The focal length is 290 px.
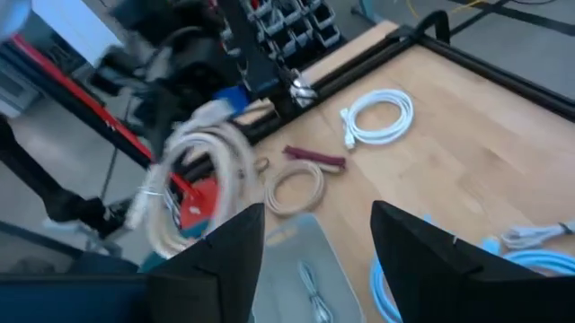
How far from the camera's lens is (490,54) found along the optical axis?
188.8 centimetres

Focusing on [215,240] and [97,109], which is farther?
[97,109]

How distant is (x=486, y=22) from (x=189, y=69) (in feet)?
8.289

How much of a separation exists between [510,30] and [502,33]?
0.052 meters

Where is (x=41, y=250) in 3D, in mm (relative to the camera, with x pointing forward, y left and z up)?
(1263, 1088, -380)

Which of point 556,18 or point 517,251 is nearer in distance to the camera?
point 517,251

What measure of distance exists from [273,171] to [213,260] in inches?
24.21

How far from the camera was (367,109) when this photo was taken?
26.32 inches

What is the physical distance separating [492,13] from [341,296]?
2.569 m

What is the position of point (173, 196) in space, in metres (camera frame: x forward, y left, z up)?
(0.727, 0.290, -0.082)

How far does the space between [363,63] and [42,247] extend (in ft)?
4.969

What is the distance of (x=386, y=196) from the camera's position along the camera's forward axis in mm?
512

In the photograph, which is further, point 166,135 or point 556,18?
point 556,18

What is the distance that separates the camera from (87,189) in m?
2.817

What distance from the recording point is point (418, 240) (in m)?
0.074

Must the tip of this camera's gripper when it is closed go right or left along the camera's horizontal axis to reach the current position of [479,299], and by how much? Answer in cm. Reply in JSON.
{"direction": "right", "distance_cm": 2.5}

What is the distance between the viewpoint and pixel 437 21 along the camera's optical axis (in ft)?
2.370

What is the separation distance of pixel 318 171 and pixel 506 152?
321 mm

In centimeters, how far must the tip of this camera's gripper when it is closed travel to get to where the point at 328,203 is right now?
45.6

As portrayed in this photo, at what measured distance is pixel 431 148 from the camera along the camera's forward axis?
0.530m

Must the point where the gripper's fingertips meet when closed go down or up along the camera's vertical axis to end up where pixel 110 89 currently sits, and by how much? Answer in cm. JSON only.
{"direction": "up", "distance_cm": 10.0}

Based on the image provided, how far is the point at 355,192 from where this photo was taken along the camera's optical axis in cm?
54.4

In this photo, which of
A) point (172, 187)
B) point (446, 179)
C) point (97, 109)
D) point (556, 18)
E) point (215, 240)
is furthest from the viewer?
point (556, 18)

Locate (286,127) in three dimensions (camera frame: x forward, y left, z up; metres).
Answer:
(0.768, 0.009, 0.096)

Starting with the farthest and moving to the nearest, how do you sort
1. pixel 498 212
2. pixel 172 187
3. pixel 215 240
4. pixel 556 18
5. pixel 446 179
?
1. pixel 556 18
2. pixel 172 187
3. pixel 446 179
4. pixel 498 212
5. pixel 215 240

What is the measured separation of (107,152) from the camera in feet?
10.242

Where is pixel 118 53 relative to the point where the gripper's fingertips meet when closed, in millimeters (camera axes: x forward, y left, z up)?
(181, 183, 130)
